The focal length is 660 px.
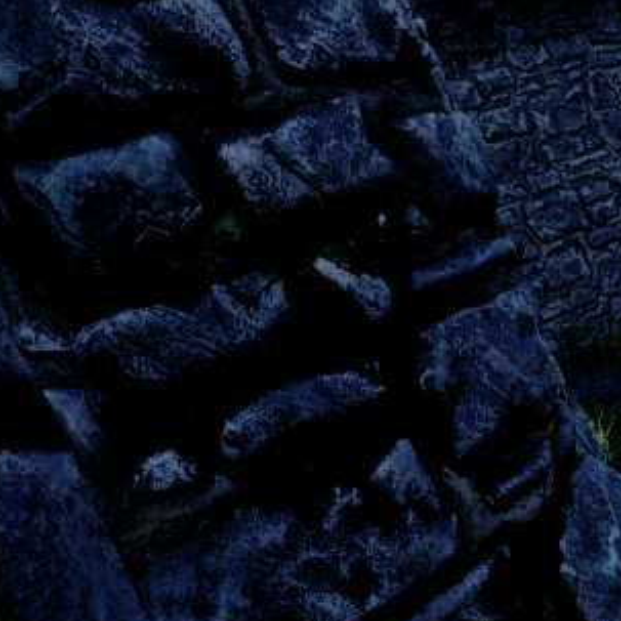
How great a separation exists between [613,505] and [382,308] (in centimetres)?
107

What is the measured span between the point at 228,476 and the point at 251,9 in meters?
1.31

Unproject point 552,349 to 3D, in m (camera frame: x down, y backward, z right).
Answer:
(0.70, -10.86, 4.08)

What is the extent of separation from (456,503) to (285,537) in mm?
516

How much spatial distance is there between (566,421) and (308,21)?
149 cm

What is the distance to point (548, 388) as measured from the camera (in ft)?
6.95

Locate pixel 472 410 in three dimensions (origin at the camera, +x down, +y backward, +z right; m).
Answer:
(0.31, -1.91, 0.49)

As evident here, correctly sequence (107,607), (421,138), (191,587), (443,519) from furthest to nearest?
(421,138)
(443,519)
(191,587)
(107,607)

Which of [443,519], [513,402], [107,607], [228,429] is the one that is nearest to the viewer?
[107,607]

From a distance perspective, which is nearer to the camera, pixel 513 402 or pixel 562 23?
pixel 513 402

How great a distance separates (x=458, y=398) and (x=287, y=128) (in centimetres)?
90

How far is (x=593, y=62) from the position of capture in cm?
1234

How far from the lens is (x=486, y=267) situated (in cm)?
215

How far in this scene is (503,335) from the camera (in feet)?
6.89

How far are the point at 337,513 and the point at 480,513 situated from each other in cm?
43

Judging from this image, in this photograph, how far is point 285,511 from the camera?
156 cm

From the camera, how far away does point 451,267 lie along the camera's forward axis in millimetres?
2048

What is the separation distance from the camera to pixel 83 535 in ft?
3.24

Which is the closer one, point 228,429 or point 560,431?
point 228,429

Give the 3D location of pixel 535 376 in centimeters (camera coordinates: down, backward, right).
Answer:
(22, -211, 74)

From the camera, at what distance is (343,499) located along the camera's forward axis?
164 centimetres

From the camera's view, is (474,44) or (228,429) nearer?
(228,429)

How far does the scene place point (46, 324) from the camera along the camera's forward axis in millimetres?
1494
